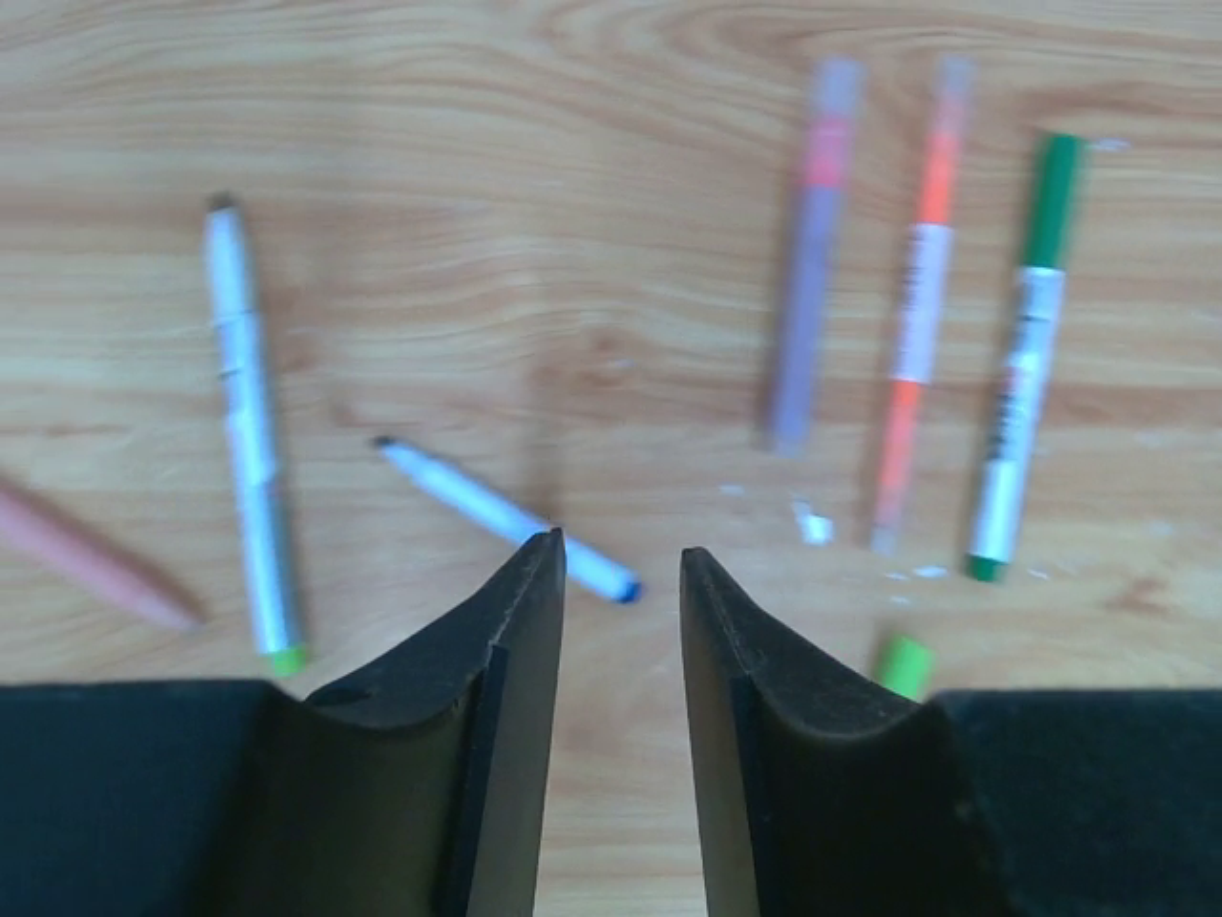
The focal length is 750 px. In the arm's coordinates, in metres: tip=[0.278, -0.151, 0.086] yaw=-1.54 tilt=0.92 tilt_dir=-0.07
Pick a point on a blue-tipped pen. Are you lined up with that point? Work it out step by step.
Blue-tipped pen: at (506, 522)
Going straight down, the gripper lands at: (589, 536)
Offset right in the picture ≈ -0.024 m
Offset up in the picture ≈ 0.005 m
Picture right, in the arm's axes = (cos(yaw), sin(yaw)) = (cos(-1.54), sin(-1.54)) = (0.031, -1.000)
Picture up, in the arm's axes = (-sin(yaw), cos(yaw)) = (1.000, 0.031)
Move = offset right × picture right + offset up × picture up = -0.024 × (0.031, -1.000) + 0.005 × (1.000, 0.031) = (0.004, 0.024) m
Target = tip + move = (0.278, -0.151) + (0.004, 0.024) = (0.282, -0.127) m
Distance to move = √(0.004² + 0.024²) = 0.024 m
Lined up (within 0.02 m)? 0.024 ≥ 0.02, so no
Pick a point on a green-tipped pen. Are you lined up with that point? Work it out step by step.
Green-tipped pen: at (251, 461)
Going straight down, the gripper lands at: (589, 536)
Offset right in the picture ≈ -0.093 m
Offset up in the picture ≈ 0.020 m
Picture right, in the arm's axes = (cos(yaw), sin(yaw)) = (cos(-1.54), sin(-1.54)) = (0.031, -1.000)
Picture up, in the arm's axes = (-sin(yaw), cos(yaw)) = (1.000, 0.031)
Move = offset right × picture right + offset up × picture up = -0.093 × (0.031, -1.000) + 0.020 × (1.000, 0.031) = (0.017, 0.094) m
Target = tip + move = (0.278, -0.151) + (0.017, 0.094) = (0.295, -0.057) m
Distance to move = √(0.017² + 0.094²) = 0.096 m
Lined up (within 0.02 m)? 0.096 ≥ 0.02, so no
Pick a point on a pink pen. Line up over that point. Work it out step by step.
Pink pen: at (86, 558)
Going straight down, the gripper lands at: (589, 536)
Offset right in the picture ≈ -0.139 m
Offset up in the picture ≈ -0.008 m
Picture right, in the arm's axes = (cos(yaw), sin(yaw)) = (cos(-1.54), sin(-1.54)) = (0.031, -1.000)
Picture up, in the arm's axes = (-sin(yaw), cos(yaw)) = (1.000, 0.031)
Move = offset right × picture right + offset up × picture up = -0.139 × (0.031, -1.000) + (-0.008) × (1.000, 0.031) = (-0.012, 0.139) m
Target = tip + move = (0.278, -0.151) + (-0.012, 0.139) = (0.266, -0.012) m
Distance to move = √((-0.012)² + 0.139²) = 0.140 m
Lined up before the move (within 0.02 m)? 0.140 ≥ 0.02, so no
